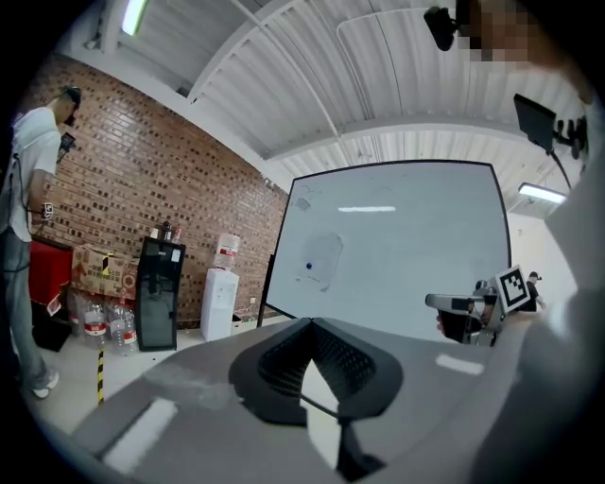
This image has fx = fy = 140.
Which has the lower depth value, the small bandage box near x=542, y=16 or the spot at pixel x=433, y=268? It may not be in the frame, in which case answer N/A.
N/A
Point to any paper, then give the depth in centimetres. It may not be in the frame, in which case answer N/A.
x=320, y=260, 69.1 cm
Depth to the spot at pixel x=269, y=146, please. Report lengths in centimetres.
I'd estimate 193.8 cm.
